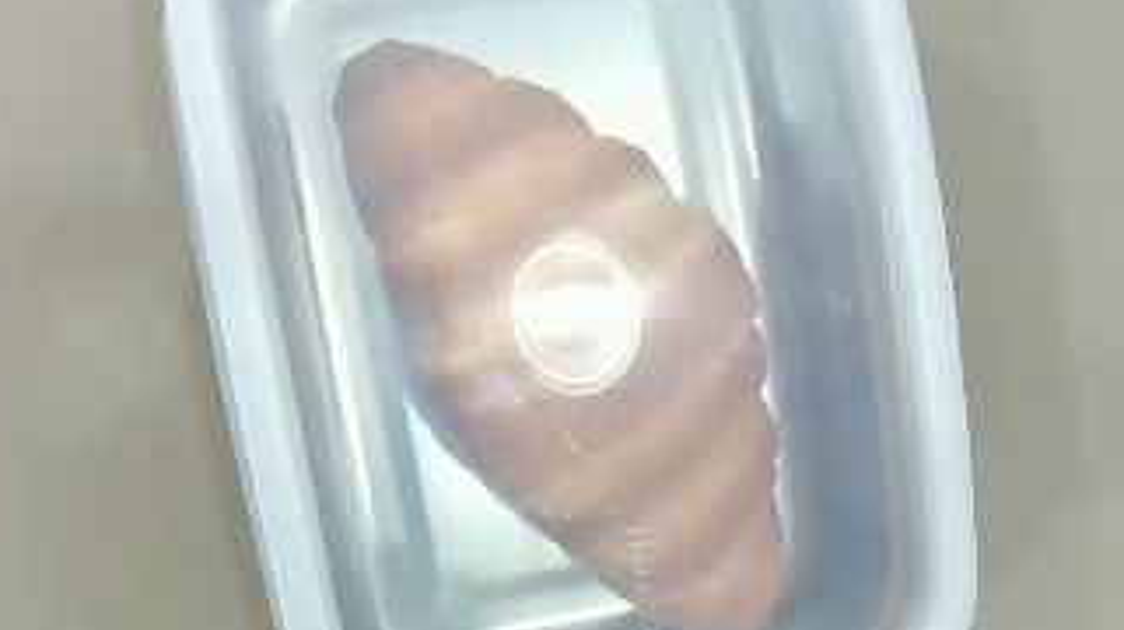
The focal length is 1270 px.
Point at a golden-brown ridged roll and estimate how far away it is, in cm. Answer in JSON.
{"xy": [579, 309], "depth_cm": 24.9}
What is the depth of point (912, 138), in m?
0.231
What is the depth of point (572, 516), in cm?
26.0
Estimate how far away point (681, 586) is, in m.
0.267
